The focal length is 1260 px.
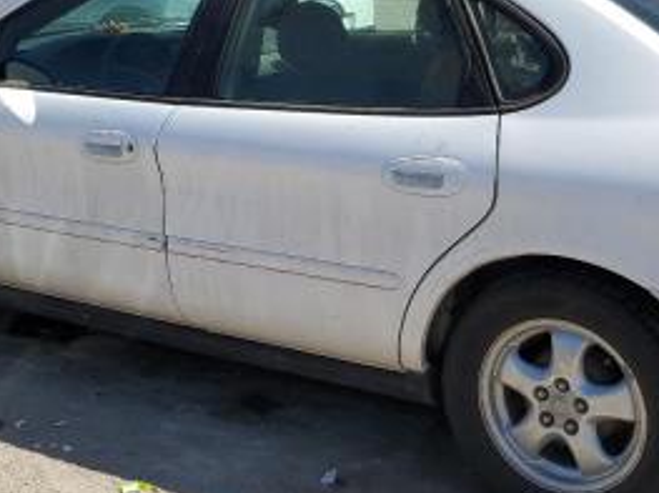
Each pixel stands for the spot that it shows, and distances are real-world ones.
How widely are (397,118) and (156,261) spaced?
981mm

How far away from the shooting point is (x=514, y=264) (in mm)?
3242

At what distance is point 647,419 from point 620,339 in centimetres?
22

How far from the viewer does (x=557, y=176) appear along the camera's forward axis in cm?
309

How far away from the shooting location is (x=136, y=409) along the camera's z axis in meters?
4.33

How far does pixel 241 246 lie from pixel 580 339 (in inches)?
42.8

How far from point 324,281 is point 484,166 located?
63 centimetres

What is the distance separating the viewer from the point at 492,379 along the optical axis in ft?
11.0

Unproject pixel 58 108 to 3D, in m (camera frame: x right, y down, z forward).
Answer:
(-0.87, -0.45, 4.20)

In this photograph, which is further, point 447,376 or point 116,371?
point 116,371

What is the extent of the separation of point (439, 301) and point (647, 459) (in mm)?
680

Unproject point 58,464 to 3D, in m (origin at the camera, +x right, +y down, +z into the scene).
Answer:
(-0.81, 0.66, 3.97)

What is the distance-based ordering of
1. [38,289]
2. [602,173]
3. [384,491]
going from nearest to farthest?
[602,173], [384,491], [38,289]

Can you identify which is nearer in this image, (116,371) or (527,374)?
(527,374)

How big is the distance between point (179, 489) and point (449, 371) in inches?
35.9

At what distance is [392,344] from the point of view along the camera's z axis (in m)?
3.50

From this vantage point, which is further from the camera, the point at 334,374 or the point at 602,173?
the point at 334,374

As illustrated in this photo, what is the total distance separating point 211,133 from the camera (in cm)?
378

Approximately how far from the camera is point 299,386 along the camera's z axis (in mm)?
4453

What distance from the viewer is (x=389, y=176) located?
11.1 ft

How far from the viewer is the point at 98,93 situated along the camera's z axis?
4138 mm

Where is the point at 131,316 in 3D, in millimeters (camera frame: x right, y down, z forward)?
(-637, 226, 4196)

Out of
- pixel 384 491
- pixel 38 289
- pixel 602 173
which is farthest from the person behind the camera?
pixel 38 289
